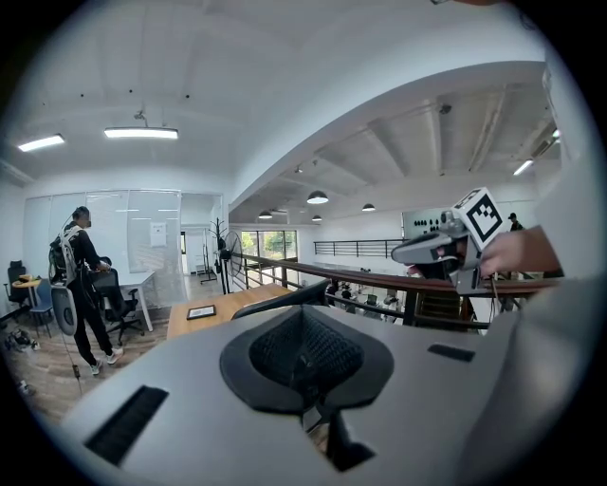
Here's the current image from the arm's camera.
The point at (246, 112) and the desk @ (214, 318) are 2.96 m apart.
The point at (342, 156) lies at a distance from the point at (389, 313) of about 4.33 m.
Weighing the point at (260, 154) against the desk @ (214, 318) for camera distance, the nearer is the desk @ (214, 318).
Of the two, the point at (246, 112) and the point at (224, 199), the farther is the point at (224, 199).
The segment joining the point at (260, 154) and the point at (245, 130) has a length of 1.11 m.
Measured from the camera, the farther of the point at (239, 199) and the point at (389, 313) is the point at (239, 199).
The point at (245, 130) appears at a camera distance of 2.27 m.
